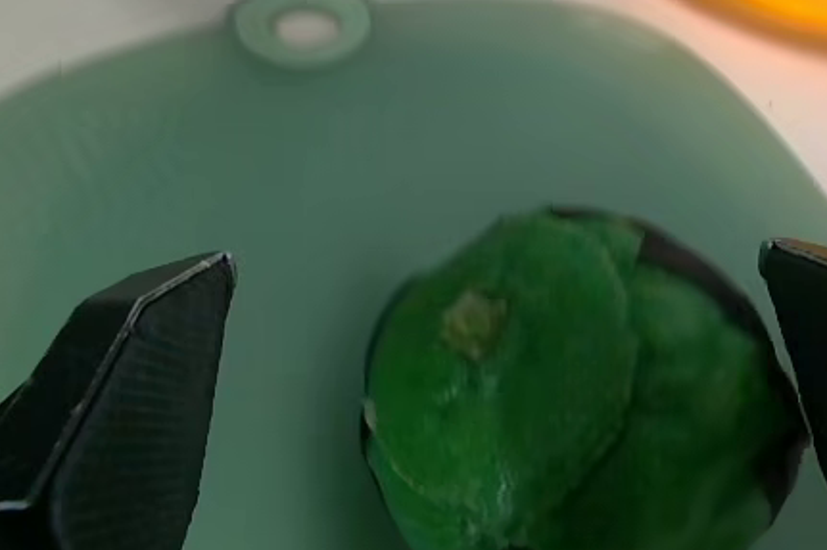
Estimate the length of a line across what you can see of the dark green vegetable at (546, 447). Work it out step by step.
Physical span: about 5.1 cm
Edge pixels: (407, 543), (753, 308)
Apparent span = sqrt((753 - 407)^2 + (543 - 308)^2) = 418 px
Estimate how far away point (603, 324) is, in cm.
8.8
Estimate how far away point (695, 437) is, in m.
0.085
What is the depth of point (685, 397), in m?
0.086
